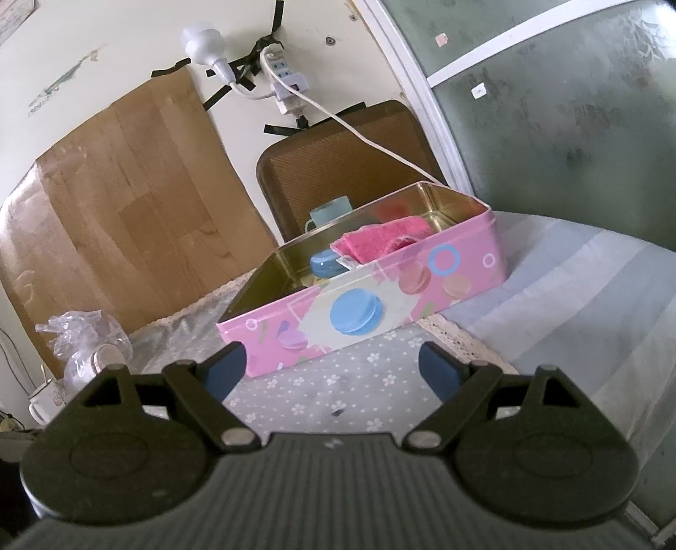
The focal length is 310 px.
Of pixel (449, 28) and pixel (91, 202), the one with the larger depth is pixel (91, 202).
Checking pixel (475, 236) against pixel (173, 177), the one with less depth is pixel (475, 236).
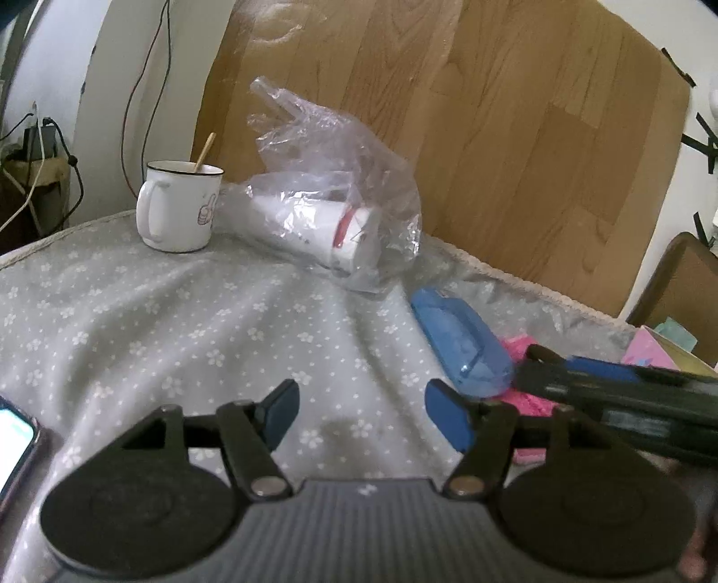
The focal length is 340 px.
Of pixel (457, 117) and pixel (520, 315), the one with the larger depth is pixel (520, 315).
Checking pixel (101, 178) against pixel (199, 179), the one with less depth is pixel (199, 179).
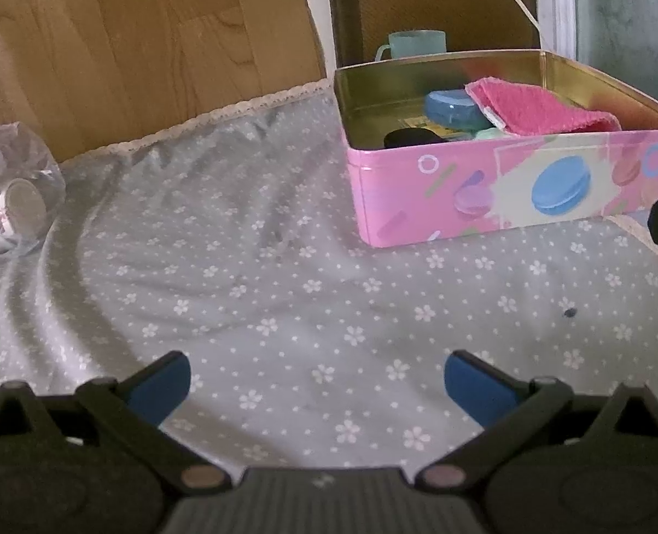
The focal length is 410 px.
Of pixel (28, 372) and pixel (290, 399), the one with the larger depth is pixel (28, 372).
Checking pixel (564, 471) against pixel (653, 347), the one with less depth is pixel (564, 471).
